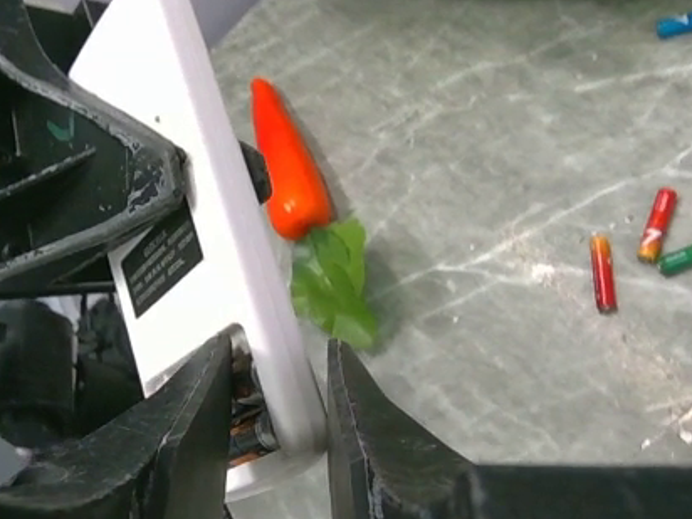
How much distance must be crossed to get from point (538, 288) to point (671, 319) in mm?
75

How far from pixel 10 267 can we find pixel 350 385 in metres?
0.116

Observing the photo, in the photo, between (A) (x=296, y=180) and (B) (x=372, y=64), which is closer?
(A) (x=296, y=180)

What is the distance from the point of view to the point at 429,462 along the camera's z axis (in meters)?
0.080

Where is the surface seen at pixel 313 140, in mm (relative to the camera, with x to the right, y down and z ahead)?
(-27, -97, 540)

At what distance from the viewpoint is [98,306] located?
0.562 meters

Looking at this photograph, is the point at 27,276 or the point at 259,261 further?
the point at 27,276

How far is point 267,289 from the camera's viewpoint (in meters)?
0.142

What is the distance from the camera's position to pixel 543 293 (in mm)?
412

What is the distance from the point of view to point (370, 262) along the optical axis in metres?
0.474

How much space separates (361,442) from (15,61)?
15.9cm

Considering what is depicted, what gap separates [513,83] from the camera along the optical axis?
476mm

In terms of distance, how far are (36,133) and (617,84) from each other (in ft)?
1.224

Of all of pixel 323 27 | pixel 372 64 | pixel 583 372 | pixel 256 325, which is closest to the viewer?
pixel 256 325

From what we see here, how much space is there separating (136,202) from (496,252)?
0.315 meters

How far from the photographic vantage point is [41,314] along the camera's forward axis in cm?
42.1

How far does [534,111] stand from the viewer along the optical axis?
0.461 metres

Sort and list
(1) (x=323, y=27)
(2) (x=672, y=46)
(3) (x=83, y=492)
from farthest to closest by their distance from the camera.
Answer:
(1) (x=323, y=27)
(2) (x=672, y=46)
(3) (x=83, y=492)

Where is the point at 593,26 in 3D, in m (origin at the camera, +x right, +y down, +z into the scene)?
(0.169, -0.160, 0.464)

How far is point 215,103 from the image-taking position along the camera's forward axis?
161mm

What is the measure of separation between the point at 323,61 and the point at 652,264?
0.315 m

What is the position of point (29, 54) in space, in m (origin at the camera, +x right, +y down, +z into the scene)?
(-0.094, -0.061, 0.191)

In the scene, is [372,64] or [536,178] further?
[372,64]
